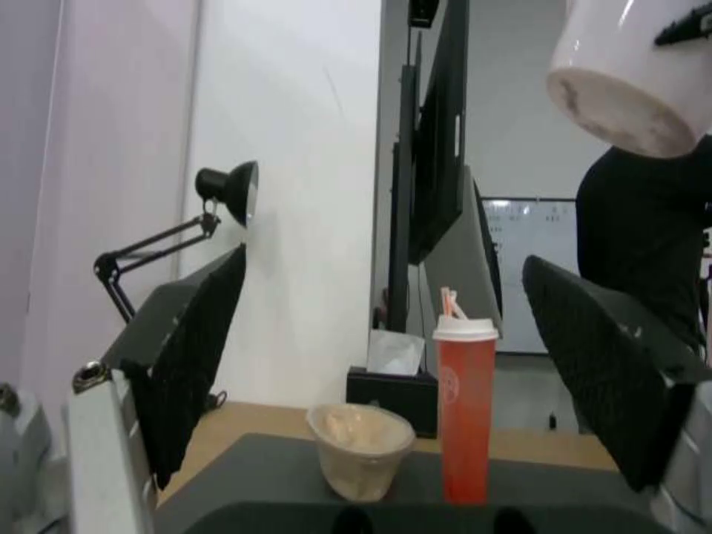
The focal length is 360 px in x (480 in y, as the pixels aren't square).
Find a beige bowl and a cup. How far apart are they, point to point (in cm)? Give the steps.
Beige bowl: pixel (367, 472), depth ≈ 45.1 cm
Cup: pixel (466, 340), depth ≈ 47.9 cm
Offset in the image plane ≈ 17.9 cm
Depth offset = 47.9 − 45.1 = 2.8 cm
Straight-line distance = √(offset in the image plane² + depth offset²) = √(17.9² + 2.8²) = 18.1 cm
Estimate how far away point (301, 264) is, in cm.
97.8
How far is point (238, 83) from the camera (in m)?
1.023
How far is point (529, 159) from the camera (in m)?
3.066
